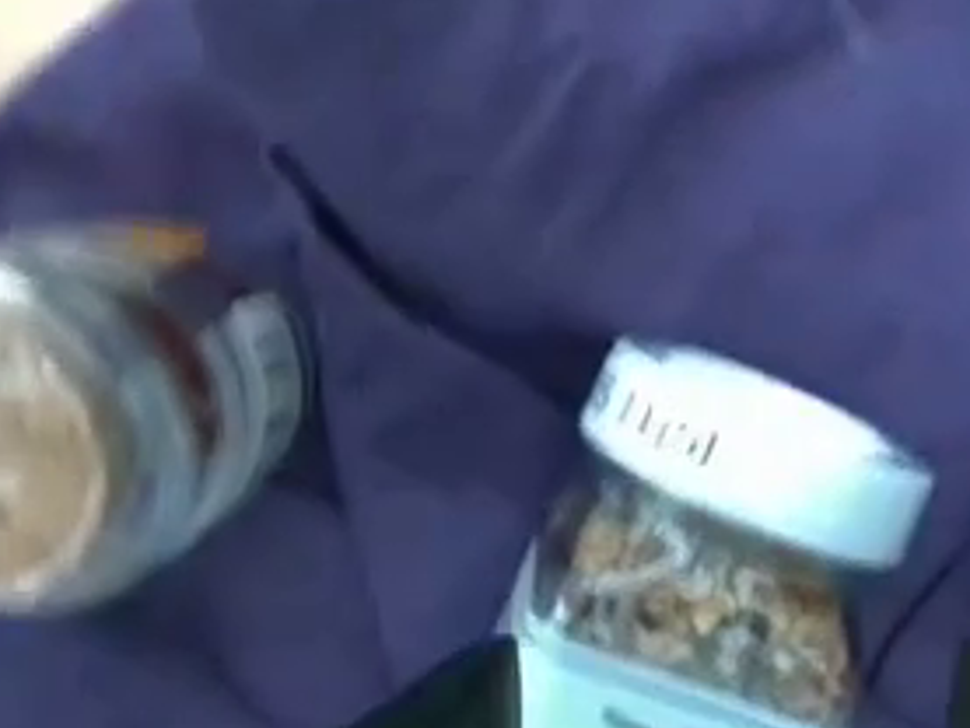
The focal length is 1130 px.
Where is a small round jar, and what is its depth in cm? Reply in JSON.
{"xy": [19, 425], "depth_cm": 11.2}
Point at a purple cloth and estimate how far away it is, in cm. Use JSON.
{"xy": [933, 180], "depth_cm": 15.2}
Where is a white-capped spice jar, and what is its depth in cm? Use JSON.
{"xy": [688, 687], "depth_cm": 13.1}
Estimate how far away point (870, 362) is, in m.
0.157
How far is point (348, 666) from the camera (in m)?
0.176
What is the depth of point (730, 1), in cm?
14.6
